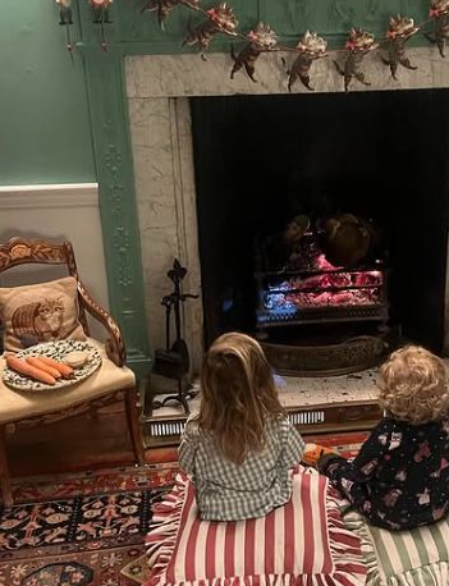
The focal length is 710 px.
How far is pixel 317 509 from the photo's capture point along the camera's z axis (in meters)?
2.23

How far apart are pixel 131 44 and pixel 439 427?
1.82m

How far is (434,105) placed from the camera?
3060mm

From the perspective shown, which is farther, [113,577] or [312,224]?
[312,224]

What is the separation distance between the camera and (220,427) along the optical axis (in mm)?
2074

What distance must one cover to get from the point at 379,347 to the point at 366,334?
9 centimetres

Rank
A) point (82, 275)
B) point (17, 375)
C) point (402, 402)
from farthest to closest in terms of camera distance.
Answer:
point (82, 275)
point (17, 375)
point (402, 402)

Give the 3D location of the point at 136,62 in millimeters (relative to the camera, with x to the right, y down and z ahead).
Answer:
(-352, -920, 2784)

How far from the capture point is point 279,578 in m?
2.13

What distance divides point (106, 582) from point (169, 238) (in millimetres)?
1393

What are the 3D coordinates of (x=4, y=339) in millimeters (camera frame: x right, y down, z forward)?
(-884, 184, 2933)

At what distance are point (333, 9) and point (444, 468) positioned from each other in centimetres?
175

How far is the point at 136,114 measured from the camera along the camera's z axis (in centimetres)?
287

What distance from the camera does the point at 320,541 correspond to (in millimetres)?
2137

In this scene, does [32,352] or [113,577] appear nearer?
[113,577]

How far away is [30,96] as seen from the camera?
2851 millimetres

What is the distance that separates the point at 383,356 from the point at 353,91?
127 cm

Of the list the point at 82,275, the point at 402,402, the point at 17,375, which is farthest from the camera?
the point at 82,275

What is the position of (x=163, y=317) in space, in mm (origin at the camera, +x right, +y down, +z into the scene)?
(-276, 110, 3241)

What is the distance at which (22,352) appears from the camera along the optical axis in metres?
2.83

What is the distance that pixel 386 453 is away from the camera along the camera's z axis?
212cm

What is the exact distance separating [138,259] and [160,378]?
553mm

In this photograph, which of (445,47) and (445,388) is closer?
(445,388)
